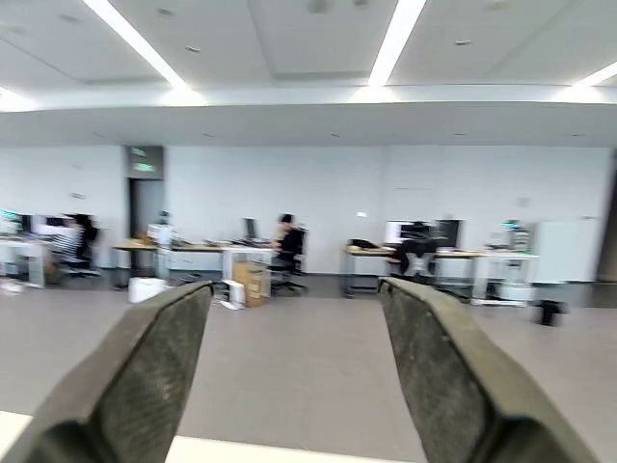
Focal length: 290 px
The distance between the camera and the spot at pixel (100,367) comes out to 58 millimetres.
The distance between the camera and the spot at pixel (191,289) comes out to 84 millimetres.
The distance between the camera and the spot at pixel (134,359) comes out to 60 millimetres.
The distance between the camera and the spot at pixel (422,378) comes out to 72 millimetres.
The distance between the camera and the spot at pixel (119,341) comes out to 63 millimetres.
